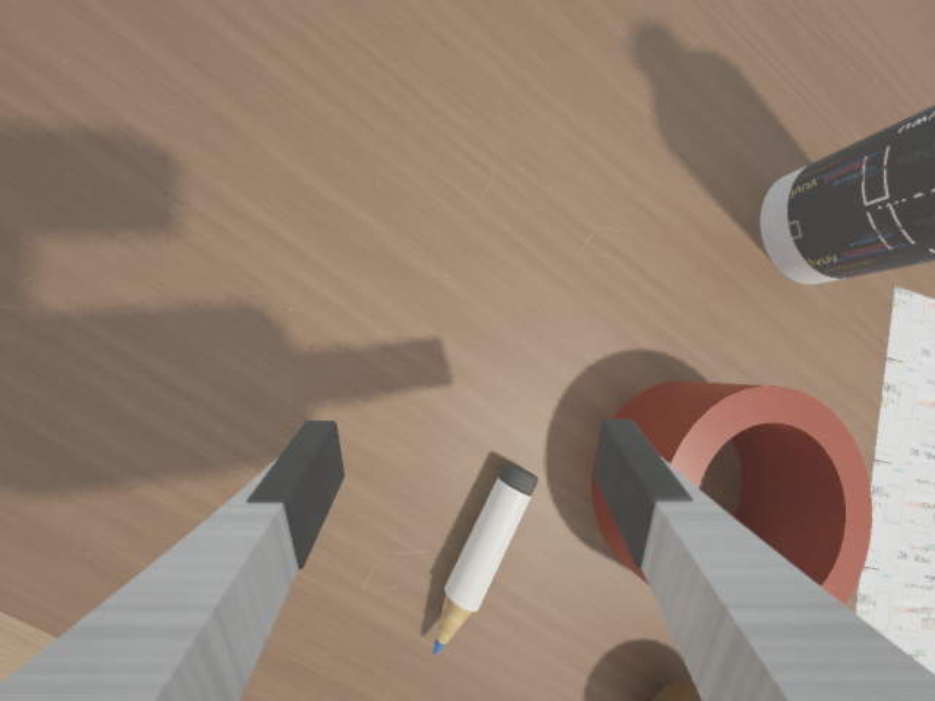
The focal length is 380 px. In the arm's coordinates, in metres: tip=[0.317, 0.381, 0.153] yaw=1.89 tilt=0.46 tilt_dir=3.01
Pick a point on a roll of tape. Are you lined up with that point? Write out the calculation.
Roll of tape: pixel (779, 470)
Spot straight below the gripper: (439, 418)
Error right in the image ≈ 0.166 m
Error up in the image ≈ -0.029 m
Image right, in the arm's axes = (cos(yaw), sin(yaw)) = (cos(1.89), sin(1.89)) = (-0.314, 0.949)
Image up, in the arm's axes = (-sin(yaw), cos(yaw)) = (-0.949, -0.314)
Move = error right × image right + error up × image up = 0.166 × (-0.314, 0.949) + (-0.029) × (-0.949, -0.314) = (-0.025, 0.167) m
Target = tip + move = (0.317, 0.381) + (-0.025, 0.167) = (0.292, 0.548) m
Distance to move = √((-0.025)² + 0.167²) = 0.169 m
Lined up (within 0.02 m)? 0.169 ≥ 0.02, so no
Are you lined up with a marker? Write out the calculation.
Marker: pixel (484, 549)
Spot straight below the gripper: (439, 418)
Error right in the image ≈ 0.017 m
Error up in the image ≈ -0.054 m
Image right, in the arm's axes = (cos(yaw), sin(yaw)) = (cos(1.89), sin(1.89)) = (-0.314, 0.949)
Image up, in the arm's axes = (-sin(yaw), cos(yaw)) = (-0.949, -0.314)
Move = error right × image right + error up × image up = 0.017 × (-0.314, 0.949) + (-0.054) × (-0.949, -0.314) = (0.046, 0.033) m
Target = tip + move = (0.317, 0.381) + (0.046, 0.033) = (0.363, 0.414) m
Distance to move = √(0.046² + 0.033²) = 0.057 m
Lined up (within 0.02 m)? 0.057 ≥ 0.02, so no
